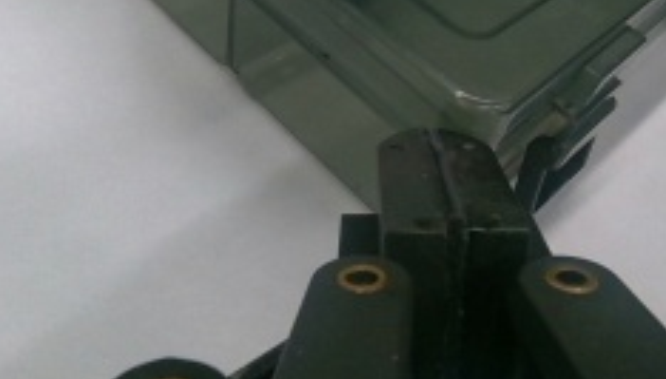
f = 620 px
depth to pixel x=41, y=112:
14.2 centimetres
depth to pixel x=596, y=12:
12.8 centimetres
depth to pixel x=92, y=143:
13.9 centimetres
